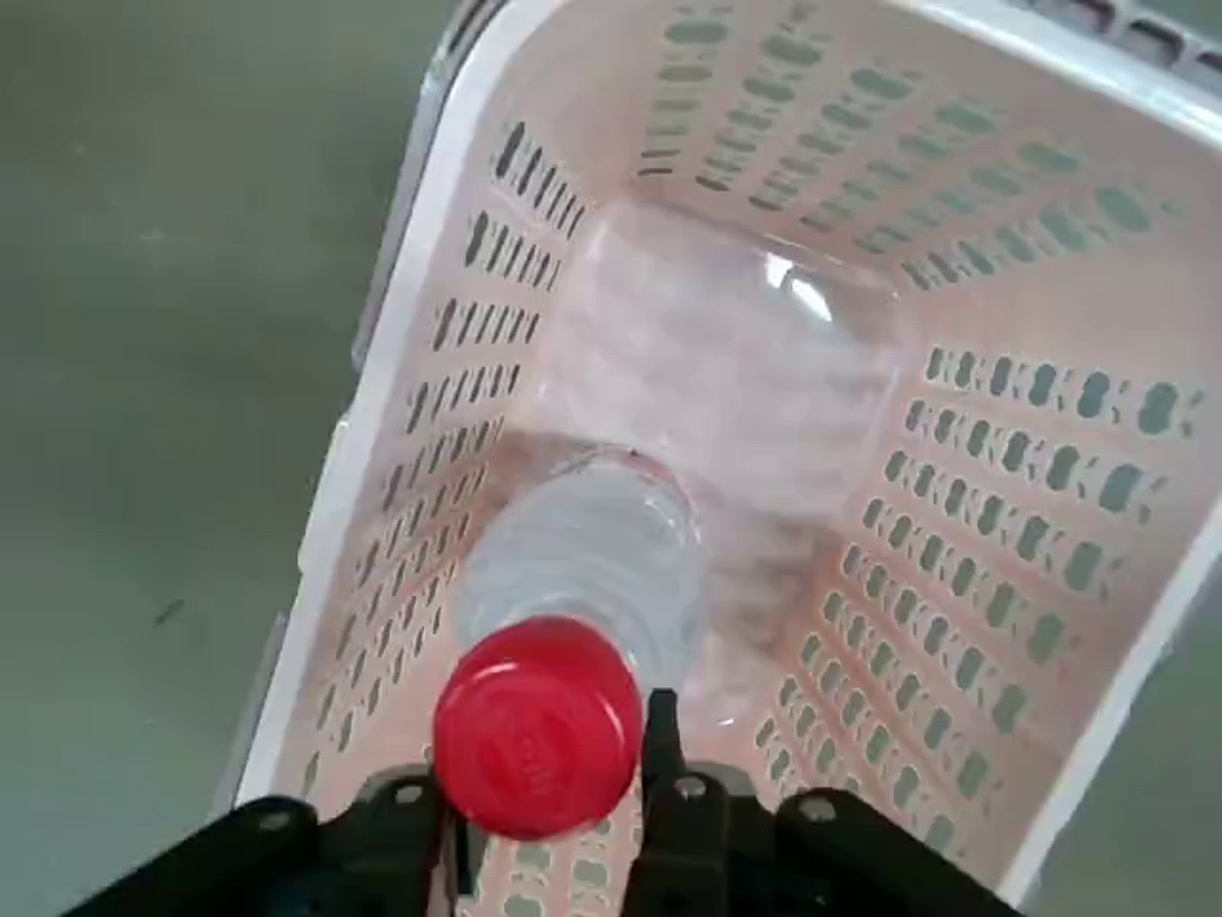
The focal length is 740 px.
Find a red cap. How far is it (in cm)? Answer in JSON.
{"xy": [537, 725], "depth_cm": 11.7}
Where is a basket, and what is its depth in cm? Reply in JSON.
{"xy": [867, 262], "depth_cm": 29.8}
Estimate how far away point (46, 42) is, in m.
0.300
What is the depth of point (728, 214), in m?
0.299
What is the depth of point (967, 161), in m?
0.187
